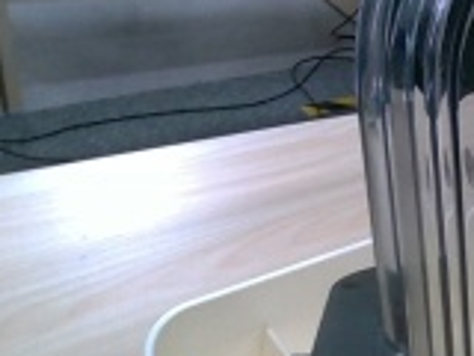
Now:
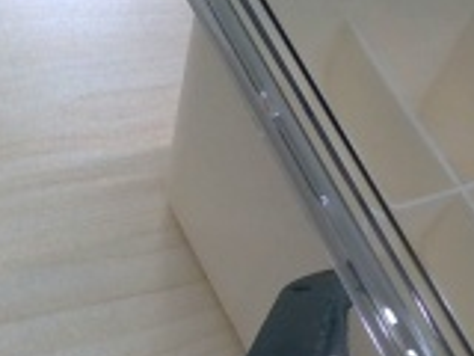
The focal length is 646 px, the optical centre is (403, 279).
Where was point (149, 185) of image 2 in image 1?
out of view
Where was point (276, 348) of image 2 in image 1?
on the gripper
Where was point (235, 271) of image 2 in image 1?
out of view
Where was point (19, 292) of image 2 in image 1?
out of view
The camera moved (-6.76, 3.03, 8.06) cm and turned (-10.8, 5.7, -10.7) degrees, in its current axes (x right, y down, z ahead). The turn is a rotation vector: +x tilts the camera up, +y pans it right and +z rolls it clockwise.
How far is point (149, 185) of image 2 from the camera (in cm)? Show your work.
Same point in image 1: out of view, so can't triangulate
Depth ≈ 18.8 cm
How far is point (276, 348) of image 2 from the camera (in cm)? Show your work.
Same point in image 1: it moves with the camera, so can't triangulate
Depth ≈ 8.0 cm
